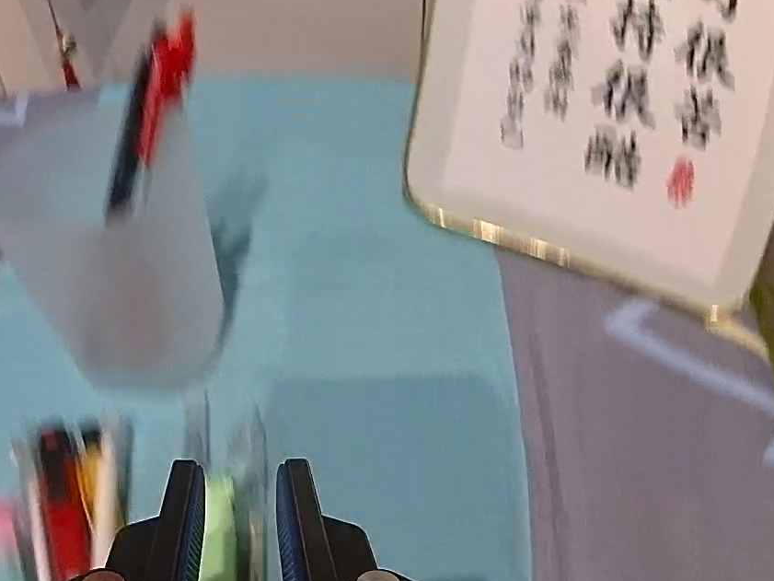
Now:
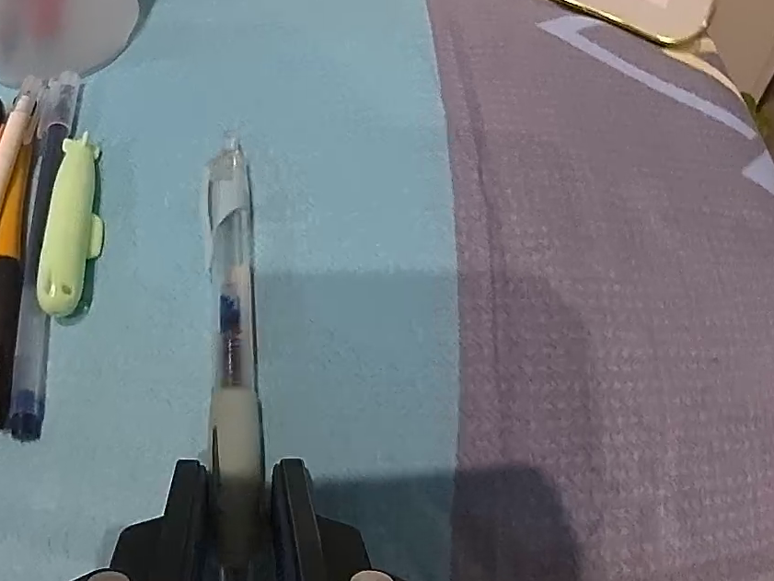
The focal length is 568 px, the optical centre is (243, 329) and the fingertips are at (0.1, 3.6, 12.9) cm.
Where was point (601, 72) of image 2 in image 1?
[656, 377]
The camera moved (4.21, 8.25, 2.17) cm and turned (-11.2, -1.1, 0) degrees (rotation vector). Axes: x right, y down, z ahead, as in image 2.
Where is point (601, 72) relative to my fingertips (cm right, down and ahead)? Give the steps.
Same point in image 1: (656, 377)
Lens distortion: too large to triangulate
Depth: about 17.7 cm
Right of the camera: about 14.3 cm
Down from the camera: about -10.3 cm
From the fingertips = (right, down, depth) - fingertips = (14.3, -10.3, 17.7) - (0.1, 3.6, 12.9) = (14.2, -13.9, 4.8) cm
Between the fingers? no
